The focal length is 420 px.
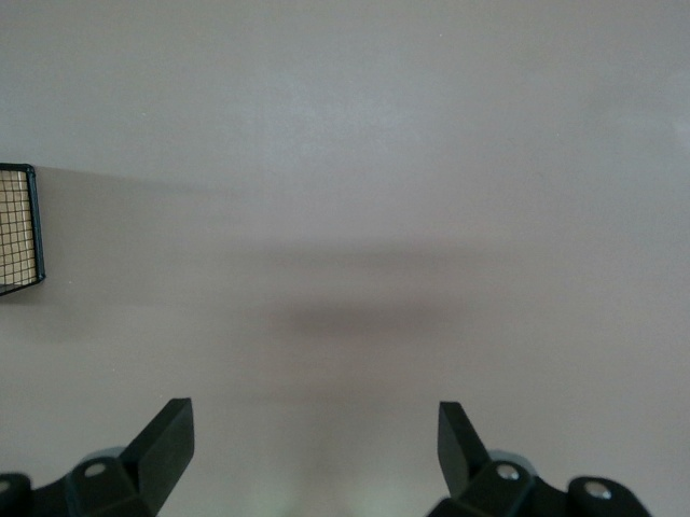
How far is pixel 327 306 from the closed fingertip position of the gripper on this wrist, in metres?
0.420

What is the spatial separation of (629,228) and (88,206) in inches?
28.99

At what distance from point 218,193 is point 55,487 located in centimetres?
48.2

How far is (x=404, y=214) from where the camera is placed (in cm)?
56.3

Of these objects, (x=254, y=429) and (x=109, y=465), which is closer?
(x=109, y=465)

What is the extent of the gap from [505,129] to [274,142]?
30.3cm

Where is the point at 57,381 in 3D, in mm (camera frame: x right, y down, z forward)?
(-419, 176, 597)

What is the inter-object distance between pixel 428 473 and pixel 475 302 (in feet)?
0.907

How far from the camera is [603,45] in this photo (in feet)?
1.732

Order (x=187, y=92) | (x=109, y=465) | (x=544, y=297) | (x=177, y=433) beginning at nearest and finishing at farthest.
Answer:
(x=109, y=465) → (x=177, y=433) → (x=187, y=92) → (x=544, y=297)

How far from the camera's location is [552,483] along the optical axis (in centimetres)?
64.0

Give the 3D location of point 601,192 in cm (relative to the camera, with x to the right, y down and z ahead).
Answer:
(34.4, -9.2, 56.2)

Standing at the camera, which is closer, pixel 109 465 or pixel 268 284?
pixel 109 465

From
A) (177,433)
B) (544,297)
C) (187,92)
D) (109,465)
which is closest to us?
(109,465)

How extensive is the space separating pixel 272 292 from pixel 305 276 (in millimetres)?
52

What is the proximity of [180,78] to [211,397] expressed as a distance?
44.0 cm

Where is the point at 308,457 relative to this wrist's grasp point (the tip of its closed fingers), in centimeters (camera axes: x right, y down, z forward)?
(-4.8, 23.7, 46.0)

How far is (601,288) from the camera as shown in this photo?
587 millimetres

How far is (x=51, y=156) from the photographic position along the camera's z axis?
1.775ft

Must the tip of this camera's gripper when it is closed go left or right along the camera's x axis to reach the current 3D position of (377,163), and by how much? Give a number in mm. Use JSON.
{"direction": "right", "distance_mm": 50}

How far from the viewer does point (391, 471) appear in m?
0.631

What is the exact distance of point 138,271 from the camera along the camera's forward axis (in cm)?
57.1

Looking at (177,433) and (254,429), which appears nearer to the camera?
(177,433)

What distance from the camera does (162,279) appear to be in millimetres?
573

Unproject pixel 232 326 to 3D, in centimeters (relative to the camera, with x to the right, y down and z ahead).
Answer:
(-16.2, 9.4, 58.7)

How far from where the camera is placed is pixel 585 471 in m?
0.637

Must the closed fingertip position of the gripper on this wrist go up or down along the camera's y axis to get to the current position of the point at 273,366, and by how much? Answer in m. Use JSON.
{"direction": "down", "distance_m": 0.093}
